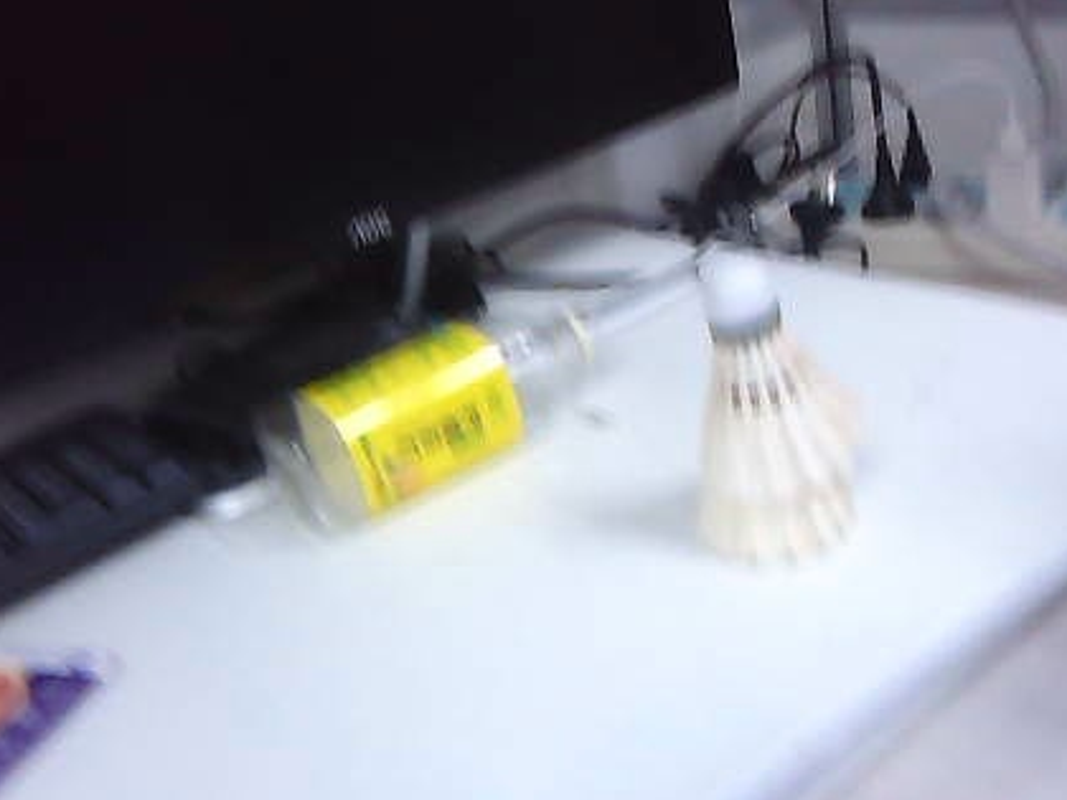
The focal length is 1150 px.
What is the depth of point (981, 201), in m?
0.743
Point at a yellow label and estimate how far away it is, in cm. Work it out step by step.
Location: (428, 407)
Edge pixels: (347, 447), (507, 371)
Apparent span = sqrt((507 - 347)^2 + (447 - 371)^2) = 177 px
Real span: about 8.1 cm
Depth = focal length * real span / apparent span = 1150 * 8.1 / 177 = 52.6 cm
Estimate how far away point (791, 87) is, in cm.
87.4
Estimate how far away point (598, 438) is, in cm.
54.6
